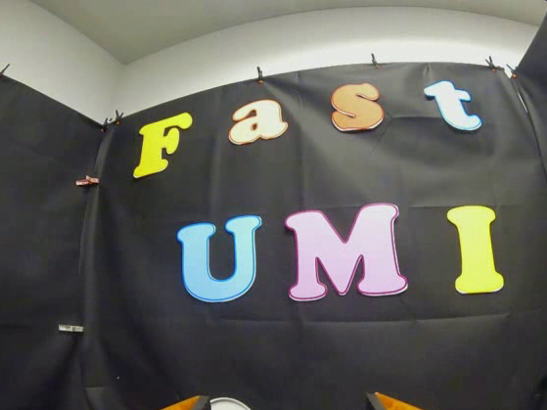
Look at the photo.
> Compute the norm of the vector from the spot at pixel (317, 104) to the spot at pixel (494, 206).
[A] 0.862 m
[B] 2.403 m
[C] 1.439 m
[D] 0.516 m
[A] 0.862 m
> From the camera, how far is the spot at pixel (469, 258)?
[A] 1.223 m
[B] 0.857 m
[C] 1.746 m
[B] 0.857 m
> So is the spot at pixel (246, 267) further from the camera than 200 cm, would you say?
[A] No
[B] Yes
[A] No
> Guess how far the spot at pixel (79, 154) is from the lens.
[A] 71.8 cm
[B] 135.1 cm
[B] 135.1 cm
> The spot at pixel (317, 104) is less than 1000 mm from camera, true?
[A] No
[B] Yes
[A] No
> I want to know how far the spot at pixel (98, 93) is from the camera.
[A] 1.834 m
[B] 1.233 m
[A] 1.834 m
